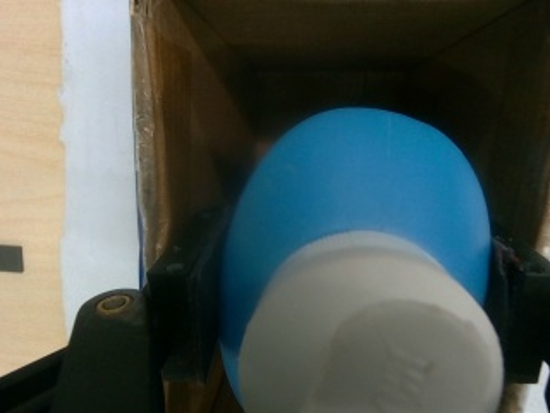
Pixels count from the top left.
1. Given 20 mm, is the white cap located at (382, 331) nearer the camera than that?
no
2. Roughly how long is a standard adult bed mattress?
About two metres
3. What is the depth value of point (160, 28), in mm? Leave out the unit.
86
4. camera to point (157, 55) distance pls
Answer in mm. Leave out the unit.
85
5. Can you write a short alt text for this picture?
A robot gripper's view of a blue bottle with a whitish cap above an open cardboard box.
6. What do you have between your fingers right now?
I appear to be holding a blue bottle with a whitish cap.
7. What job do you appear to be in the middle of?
I seem to be putting a bottle into a cardboard box or lifting it out.
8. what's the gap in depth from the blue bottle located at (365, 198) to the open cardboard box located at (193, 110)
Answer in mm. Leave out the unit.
43
